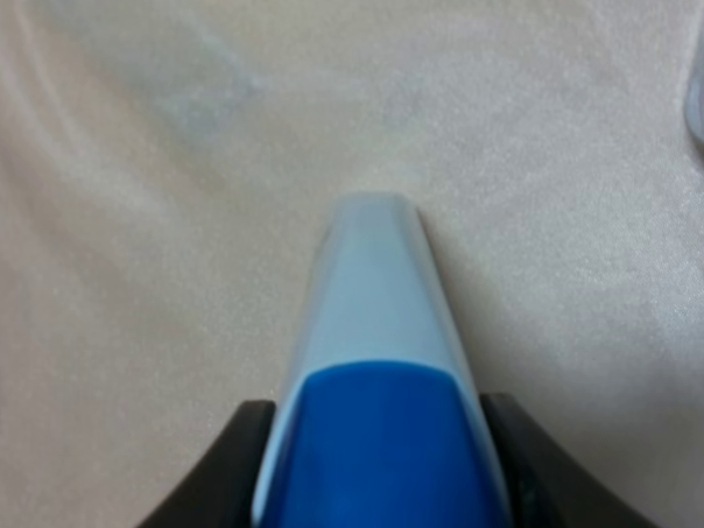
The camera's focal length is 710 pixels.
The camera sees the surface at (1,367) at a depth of 25 cm.
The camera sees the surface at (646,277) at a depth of 21 cm.
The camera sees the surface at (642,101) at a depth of 20 cm.
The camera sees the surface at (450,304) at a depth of 22 cm.
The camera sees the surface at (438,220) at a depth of 22 cm.
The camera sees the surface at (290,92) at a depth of 21 cm.
